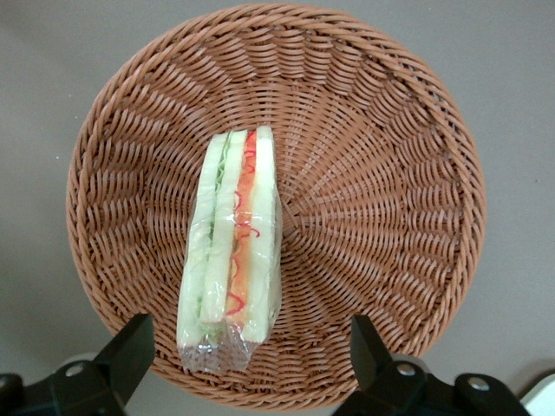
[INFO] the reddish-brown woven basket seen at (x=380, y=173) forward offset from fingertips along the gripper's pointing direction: 11cm
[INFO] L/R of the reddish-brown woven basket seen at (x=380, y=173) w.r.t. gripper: right
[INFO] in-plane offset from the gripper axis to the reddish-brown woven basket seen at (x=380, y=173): 9cm right, 7cm up
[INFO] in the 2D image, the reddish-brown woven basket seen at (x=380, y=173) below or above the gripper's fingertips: above
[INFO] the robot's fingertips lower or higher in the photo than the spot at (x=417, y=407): higher
